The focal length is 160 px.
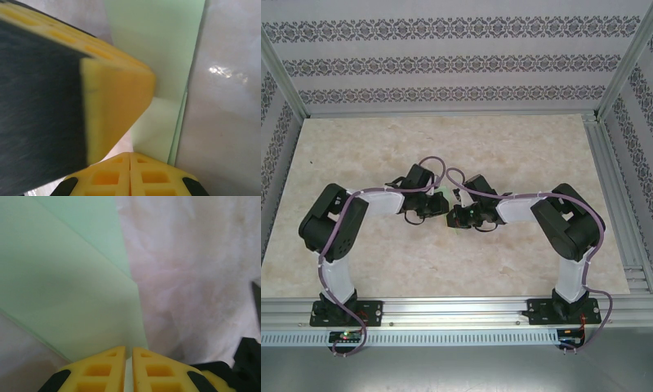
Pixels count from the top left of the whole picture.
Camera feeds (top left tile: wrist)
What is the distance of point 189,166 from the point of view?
0.070 m

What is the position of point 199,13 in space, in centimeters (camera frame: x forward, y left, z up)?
(6.0, -2.6, 3.3)

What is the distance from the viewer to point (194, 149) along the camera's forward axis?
0.067 m

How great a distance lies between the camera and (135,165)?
0.073m

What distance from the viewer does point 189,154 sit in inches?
2.71

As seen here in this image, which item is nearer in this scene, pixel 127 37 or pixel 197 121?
pixel 197 121

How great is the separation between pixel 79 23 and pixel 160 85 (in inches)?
3.08

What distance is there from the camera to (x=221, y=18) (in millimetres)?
56

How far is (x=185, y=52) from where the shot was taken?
66 millimetres

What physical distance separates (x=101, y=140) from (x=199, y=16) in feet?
0.189

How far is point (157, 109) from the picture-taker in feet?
0.254

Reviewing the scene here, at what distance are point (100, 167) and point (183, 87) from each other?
0.051 m

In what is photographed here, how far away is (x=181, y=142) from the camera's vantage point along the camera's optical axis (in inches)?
2.80

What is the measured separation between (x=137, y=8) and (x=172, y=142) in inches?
2.64

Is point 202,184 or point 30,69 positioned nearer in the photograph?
point 30,69

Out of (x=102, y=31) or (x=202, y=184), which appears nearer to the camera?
(x=202, y=184)

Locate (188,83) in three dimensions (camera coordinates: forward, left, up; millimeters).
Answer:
(66, -24, 7)
